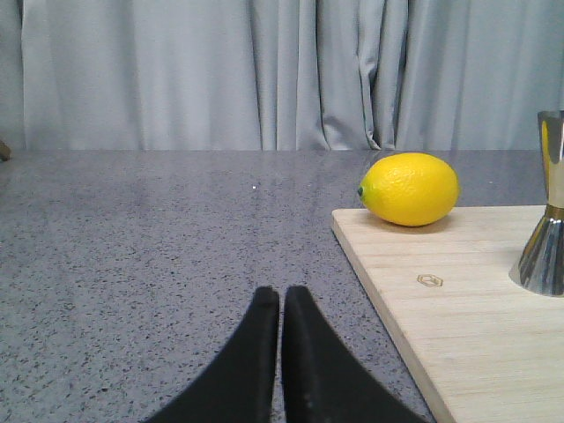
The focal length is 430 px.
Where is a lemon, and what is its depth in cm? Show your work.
Position in the image: (408, 189)
Endpoints: (366, 173), (455, 203)
Span in the image = sqrt((455 - 366)^2 + (203 - 173)^2) = 94 px
Actual span: about 7.8 cm
Depth = focal length * actual span / span in the image = 430 * 7.8 / 94 = 35.7 cm
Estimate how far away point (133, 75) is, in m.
0.692
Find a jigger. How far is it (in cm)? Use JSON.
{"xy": [539, 268], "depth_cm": 28.9}
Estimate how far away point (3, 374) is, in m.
0.236
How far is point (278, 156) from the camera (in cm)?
69.6
